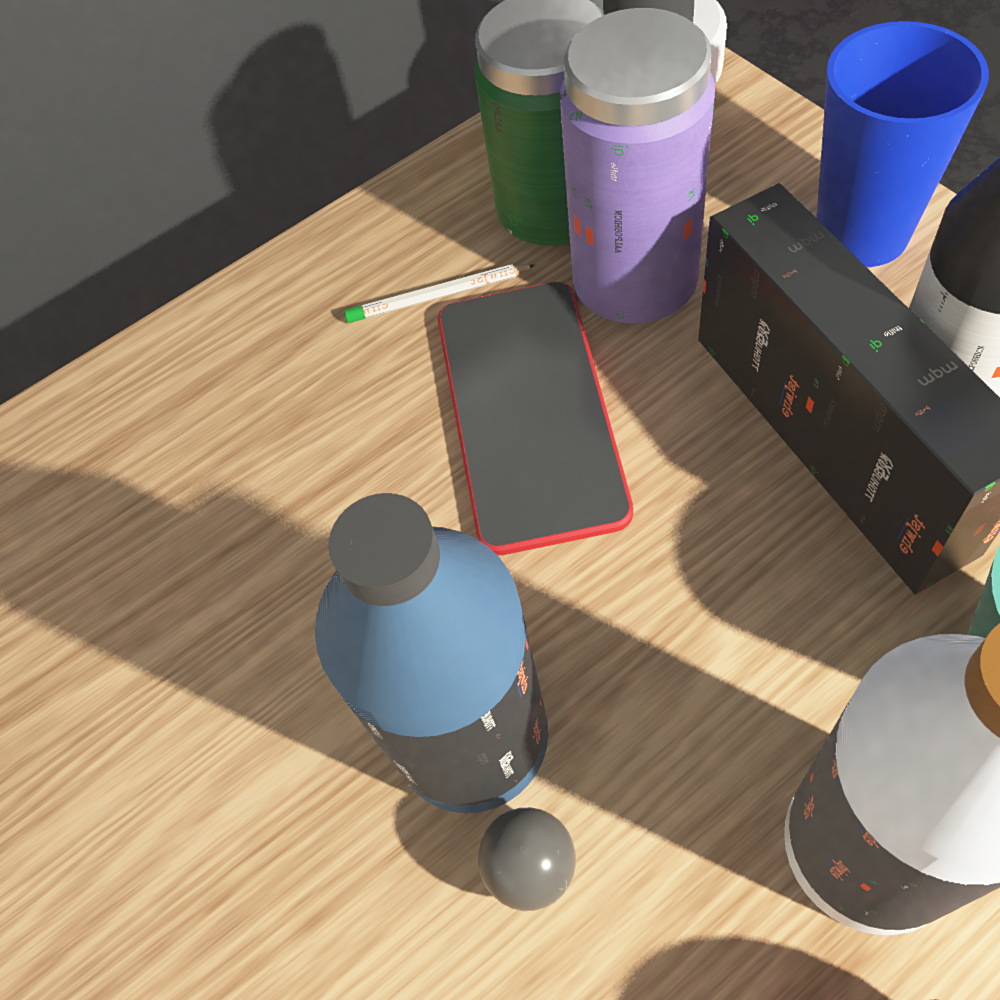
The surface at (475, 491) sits 19.6 in from the camera.
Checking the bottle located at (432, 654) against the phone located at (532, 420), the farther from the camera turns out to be the phone.
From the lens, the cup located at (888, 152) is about 18.6 in away.
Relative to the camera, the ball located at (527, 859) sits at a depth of 14.9 in.
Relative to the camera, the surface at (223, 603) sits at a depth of 19.3 in.
